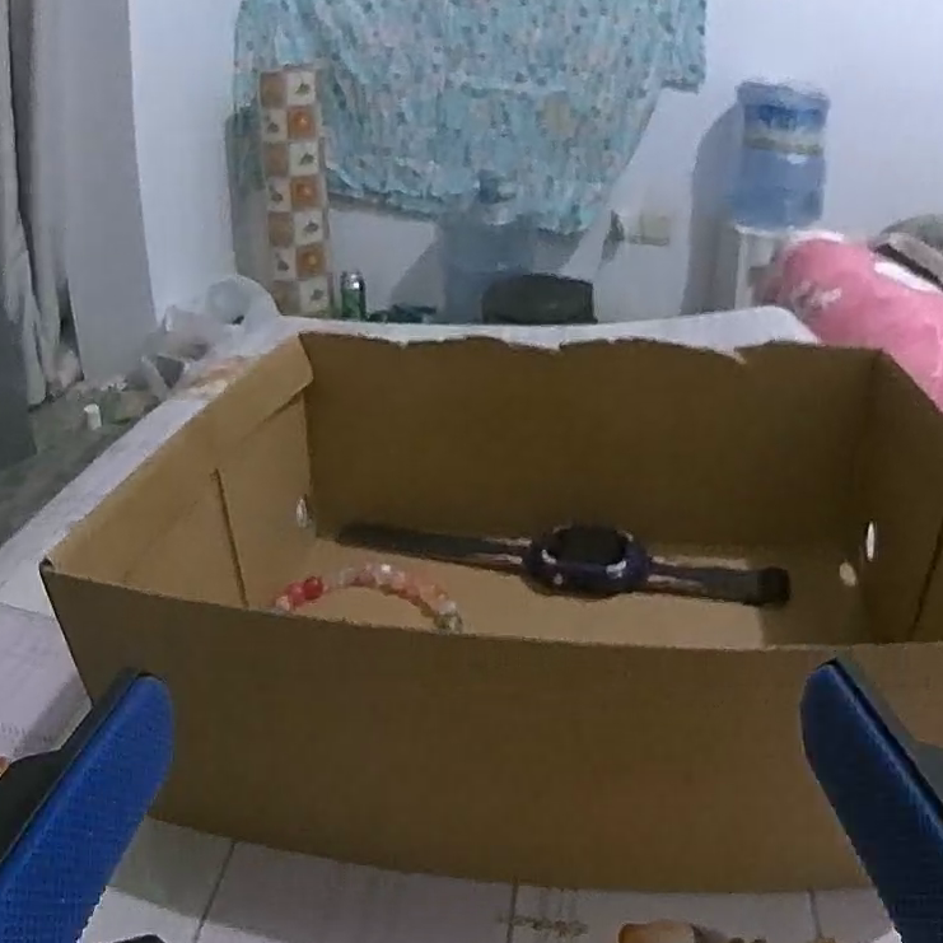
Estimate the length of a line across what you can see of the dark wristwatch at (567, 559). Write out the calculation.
Real size ≈ 22.1 cm
Opposite edges: (361, 547), (786, 572)
Size in the image = √((786 − 361)² + (572 − 547)²) = 426 px
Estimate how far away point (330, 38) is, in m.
1.981
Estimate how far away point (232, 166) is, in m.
2.100
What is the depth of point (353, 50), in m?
1.995
